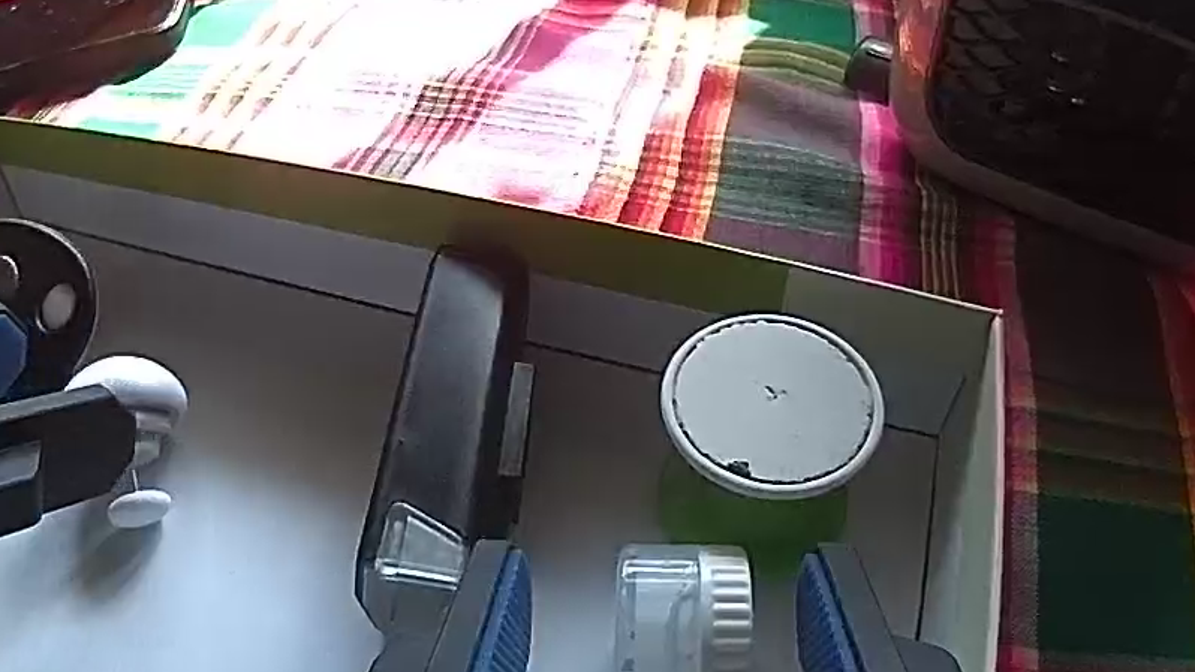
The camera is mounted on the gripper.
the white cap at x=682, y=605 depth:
12.1 cm.
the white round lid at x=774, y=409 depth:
13.6 cm.
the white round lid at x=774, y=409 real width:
3.4 cm.
